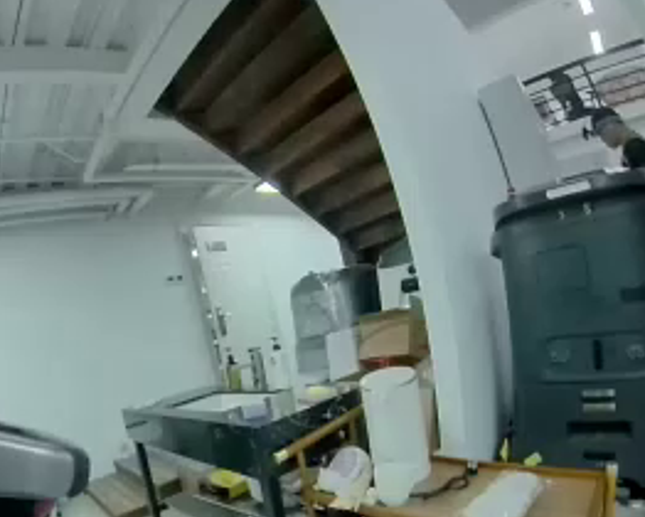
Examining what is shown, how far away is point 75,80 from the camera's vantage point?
184.0 cm

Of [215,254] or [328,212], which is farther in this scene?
[215,254]

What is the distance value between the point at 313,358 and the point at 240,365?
108.7 centimetres

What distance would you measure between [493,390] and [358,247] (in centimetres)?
240.6

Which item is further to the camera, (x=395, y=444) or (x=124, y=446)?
(x=124, y=446)

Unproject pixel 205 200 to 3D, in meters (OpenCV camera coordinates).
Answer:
(-1.285, -0.710, 4.346)

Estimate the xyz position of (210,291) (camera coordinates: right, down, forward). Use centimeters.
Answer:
(-117.4, 32.1, 397.0)

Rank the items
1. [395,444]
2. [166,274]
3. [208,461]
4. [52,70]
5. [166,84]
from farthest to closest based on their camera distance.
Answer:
[166,274], [166,84], [52,70], [208,461], [395,444]

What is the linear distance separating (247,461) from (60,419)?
8.680 ft

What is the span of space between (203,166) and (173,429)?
9.443 feet

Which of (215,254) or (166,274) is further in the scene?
(215,254)

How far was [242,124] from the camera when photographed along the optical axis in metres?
2.851

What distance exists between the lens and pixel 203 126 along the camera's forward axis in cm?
272.5

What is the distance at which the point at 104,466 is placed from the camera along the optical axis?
254.5 cm

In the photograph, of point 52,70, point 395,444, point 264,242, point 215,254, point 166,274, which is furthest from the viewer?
point 264,242

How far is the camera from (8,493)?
100 millimetres

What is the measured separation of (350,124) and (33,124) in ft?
7.064

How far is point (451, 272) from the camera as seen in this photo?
4.475 feet

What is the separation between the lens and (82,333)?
2.850 m

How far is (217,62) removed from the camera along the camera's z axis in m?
2.303

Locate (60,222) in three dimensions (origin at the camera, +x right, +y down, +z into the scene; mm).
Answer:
(-2369, -504, 3064)

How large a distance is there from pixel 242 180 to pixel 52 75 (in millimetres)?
2423

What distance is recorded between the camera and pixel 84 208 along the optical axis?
10.490ft
